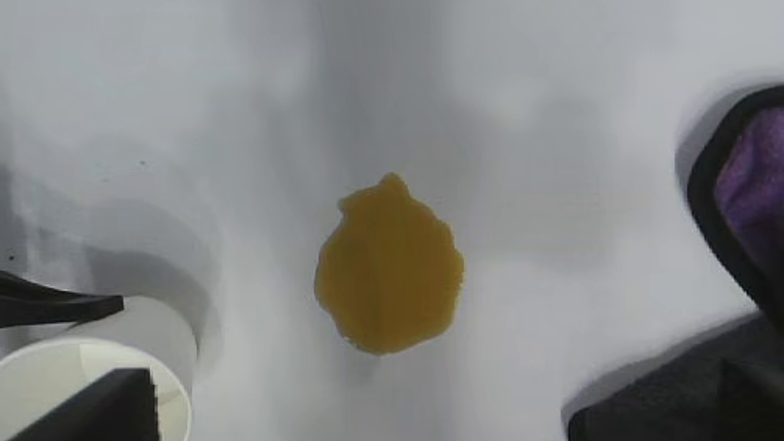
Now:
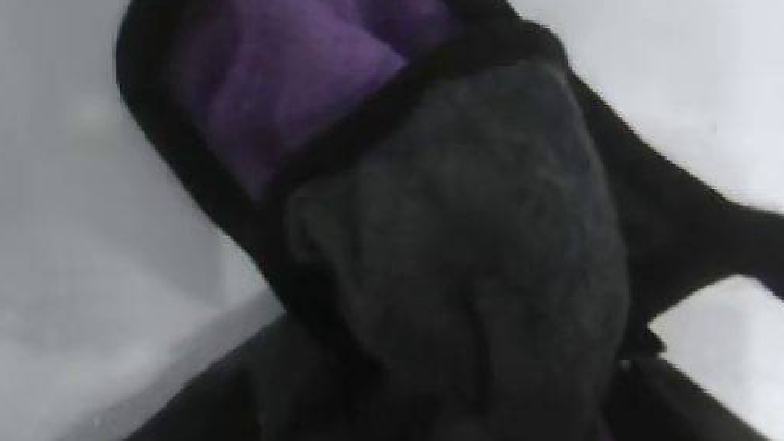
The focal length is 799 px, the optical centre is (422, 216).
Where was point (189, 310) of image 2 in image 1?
[690, 303]
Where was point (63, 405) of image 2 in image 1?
[609, 345]
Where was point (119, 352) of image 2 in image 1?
[646, 321]
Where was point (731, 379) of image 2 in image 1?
out of view
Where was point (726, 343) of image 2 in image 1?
out of view
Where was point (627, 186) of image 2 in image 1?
out of view
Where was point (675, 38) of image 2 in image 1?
out of view
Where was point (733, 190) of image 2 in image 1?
out of view
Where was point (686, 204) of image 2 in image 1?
out of view
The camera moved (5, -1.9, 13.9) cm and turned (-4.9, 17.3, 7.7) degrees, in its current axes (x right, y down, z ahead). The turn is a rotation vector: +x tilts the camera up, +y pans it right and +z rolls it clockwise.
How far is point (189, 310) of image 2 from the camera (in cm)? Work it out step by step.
Same point in image 1: (690, 303)
Lens distortion: small
With the camera's turn undone = (690, 303) rotated by (4.9, -17.3, -7.7) degrees = (443, 212)
Disparity in x = 443 - 189 = 254 px
Pixels from centre = 443 - 422 = 21 px
Depth = (focal length * move right - pixels from centre * move ahead) / disparity = (799 * 5 - 21 * 13.9) / 254 = (3995 - 291.9) / 254 = 3703.1 / 254 = 14.6 cm
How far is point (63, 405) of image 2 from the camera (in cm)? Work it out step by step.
Same point in image 1: (609, 345)
Lens distortion: small
With the camera's turn undone = (609, 345) rotated by (4.9, -17.3, -7.7) degrees = (375, 264)
Disparity in x = 375 - 63 = 312 px
Pixels from centre = 375 - 422 = -47 px
Depth = (focal length * move right - pixels from centre * move ahead) / disparity = (799 * 5 - (-47) * 13.9) / 312 = (3995 - (-653.3)) / 312 = 4648.3 / 312 = 14.9 cm
